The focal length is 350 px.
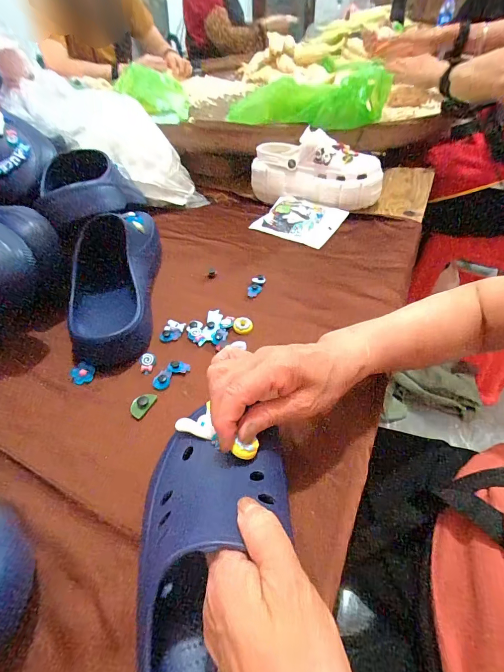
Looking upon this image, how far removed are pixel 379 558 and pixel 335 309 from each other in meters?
0.28

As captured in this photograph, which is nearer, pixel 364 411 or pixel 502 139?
pixel 364 411

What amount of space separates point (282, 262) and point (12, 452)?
0.42 metres

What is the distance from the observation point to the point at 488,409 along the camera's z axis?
40.81 inches

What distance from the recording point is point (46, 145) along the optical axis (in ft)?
1.87

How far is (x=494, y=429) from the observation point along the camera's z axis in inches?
40.42

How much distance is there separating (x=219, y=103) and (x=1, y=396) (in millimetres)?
1165

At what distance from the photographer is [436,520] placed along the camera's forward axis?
322mm

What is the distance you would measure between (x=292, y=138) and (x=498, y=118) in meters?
0.41

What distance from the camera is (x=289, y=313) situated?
0.46 meters

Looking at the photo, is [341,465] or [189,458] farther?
[341,465]

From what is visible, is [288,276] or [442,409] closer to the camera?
[288,276]

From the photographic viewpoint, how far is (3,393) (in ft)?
1.28

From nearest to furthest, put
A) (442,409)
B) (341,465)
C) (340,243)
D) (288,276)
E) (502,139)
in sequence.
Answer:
(341,465) < (288,276) < (340,243) < (502,139) < (442,409)

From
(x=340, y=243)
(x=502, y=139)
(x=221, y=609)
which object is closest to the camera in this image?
(x=221, y=609)

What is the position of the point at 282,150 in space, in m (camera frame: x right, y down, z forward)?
(0.059, -0.366, 0.687)

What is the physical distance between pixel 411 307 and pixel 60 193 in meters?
0.44

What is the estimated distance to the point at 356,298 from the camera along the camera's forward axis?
466mm

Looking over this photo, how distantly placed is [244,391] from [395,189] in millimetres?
645

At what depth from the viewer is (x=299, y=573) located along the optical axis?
0.561 feet

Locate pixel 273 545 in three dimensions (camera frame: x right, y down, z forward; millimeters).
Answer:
(11, 108, 179)

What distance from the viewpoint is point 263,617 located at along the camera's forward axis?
0.16 metres

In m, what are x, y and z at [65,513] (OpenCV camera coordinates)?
(-0.156, 0.148, 0.292)
